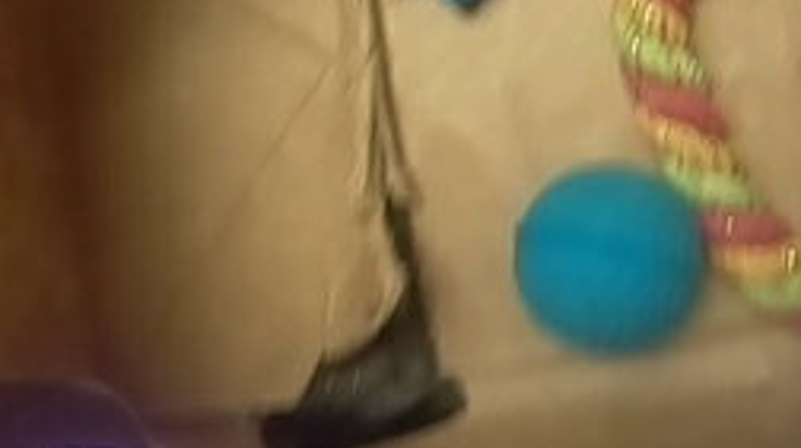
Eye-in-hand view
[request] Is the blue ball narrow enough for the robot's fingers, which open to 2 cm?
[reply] No.
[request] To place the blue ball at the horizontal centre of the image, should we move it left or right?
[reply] Left.
